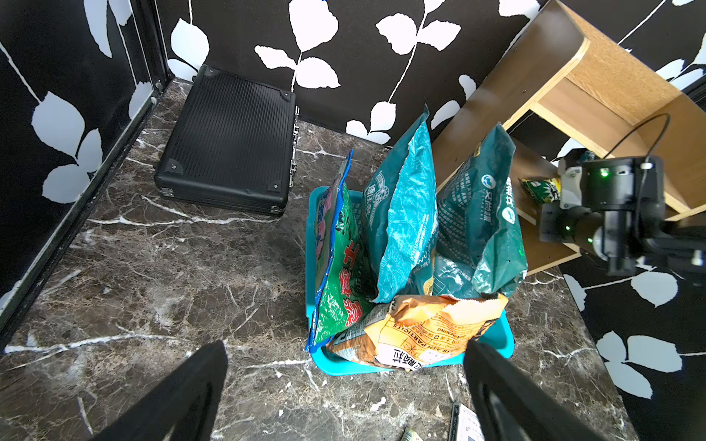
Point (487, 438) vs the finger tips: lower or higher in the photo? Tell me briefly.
Point (487, 438) is lower in the photo.

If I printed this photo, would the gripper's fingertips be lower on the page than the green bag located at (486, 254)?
Yes.

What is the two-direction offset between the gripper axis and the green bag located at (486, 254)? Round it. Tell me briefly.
Move 15 cm to the right and 6 cm down.

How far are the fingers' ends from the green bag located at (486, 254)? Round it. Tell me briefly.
That's about 22 cm.

